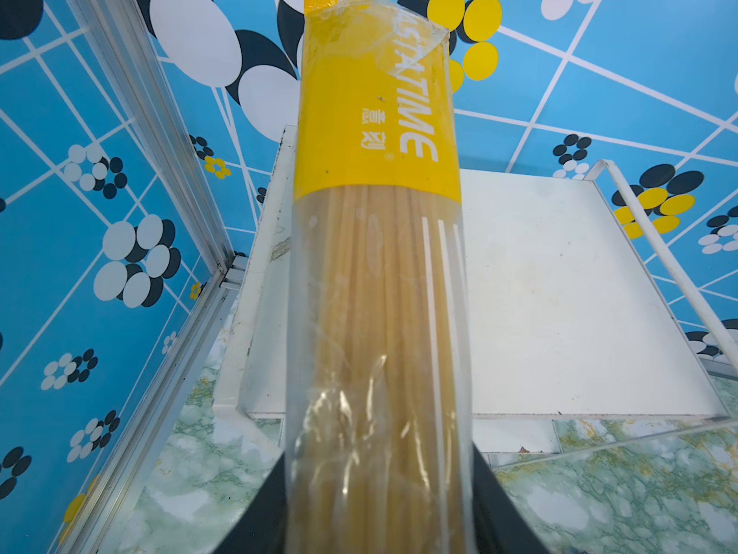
Compute the depth of the point at <62, 280> in camera coordinates. -> The camera sees the point at <62, 280> at a depth of 13.4 inches.
Find the distance between the point at <65, 268> and the camera. -> The depth of the point at <65, 268> is 13.4 inches.
Which lies at a shorter distance from the camera: the point at <138, 386> or the point at <169, 102>? -> Comparing how far the point at <138, 386> and the point at <169, 102> are from the camera, the nearer is the point at <169, 102>.
Ranking the point at <129, 408> and the point at <599, 201> by distance from the camera, which comes out farther? -> Ranking the point at <129, 408> and the point at <599, 201> by depth, the farther comes out as the point at <129, 408>.
distance camera the point at <733, 93> -> Seen from the camera, the point at <733, 93> lies at a depth of 10.6 inches.
